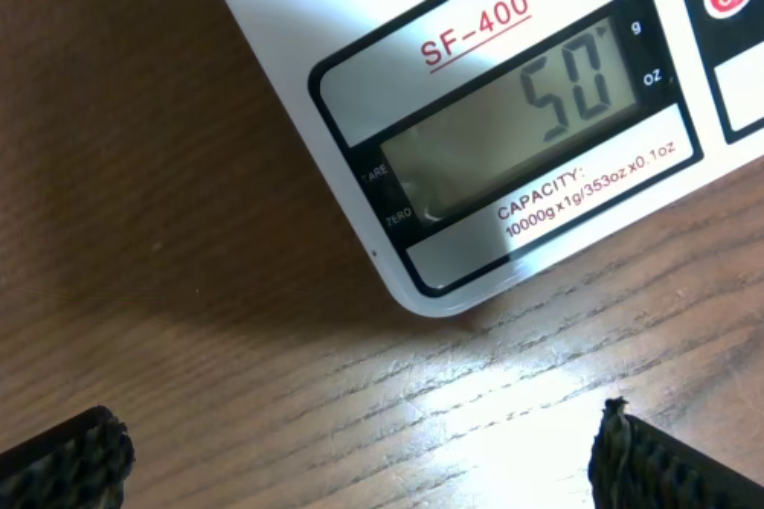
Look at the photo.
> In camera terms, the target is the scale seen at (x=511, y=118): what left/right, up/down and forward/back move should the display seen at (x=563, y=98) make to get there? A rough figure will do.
left 11 mm, down 4 mm, forward 1 mm
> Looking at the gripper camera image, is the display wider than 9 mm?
yes
